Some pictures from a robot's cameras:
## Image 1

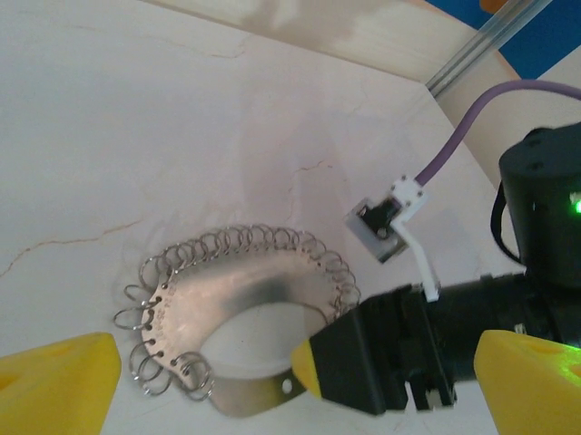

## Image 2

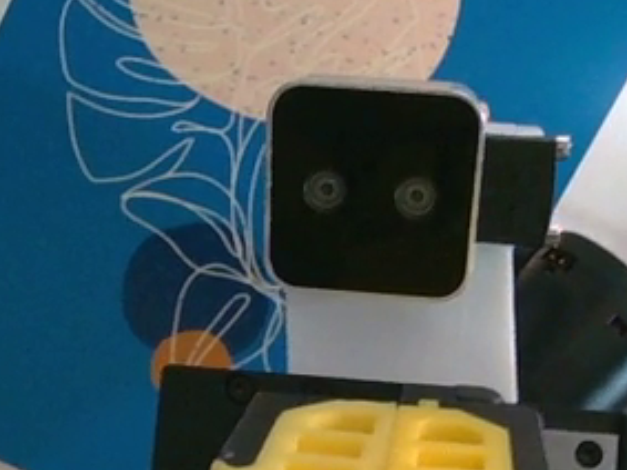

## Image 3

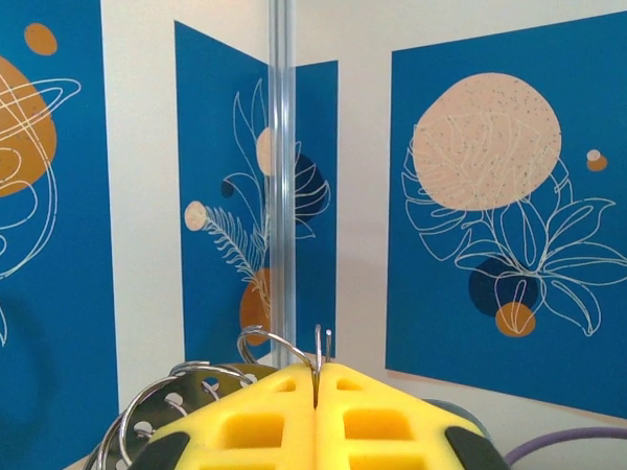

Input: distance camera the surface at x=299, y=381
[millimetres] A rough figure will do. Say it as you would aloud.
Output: Eighty-two millimetres.
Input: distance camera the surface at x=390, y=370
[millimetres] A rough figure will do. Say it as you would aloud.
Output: Eight hundred fourteen millimetres.
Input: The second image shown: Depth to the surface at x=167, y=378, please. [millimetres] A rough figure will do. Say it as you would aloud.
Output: One hundred seventy-nine millimetres.
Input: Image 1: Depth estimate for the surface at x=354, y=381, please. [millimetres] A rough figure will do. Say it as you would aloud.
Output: Two hundred millimetres.
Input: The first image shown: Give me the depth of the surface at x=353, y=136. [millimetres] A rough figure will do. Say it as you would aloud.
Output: Four hundred eighty-one millimetres.
